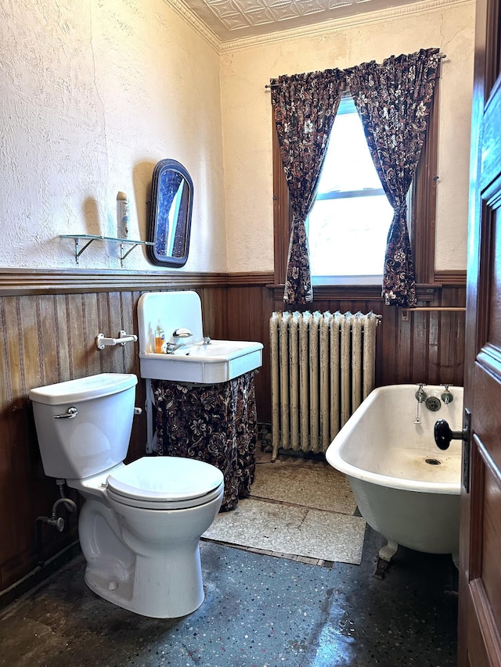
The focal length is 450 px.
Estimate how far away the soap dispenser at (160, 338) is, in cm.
248.2
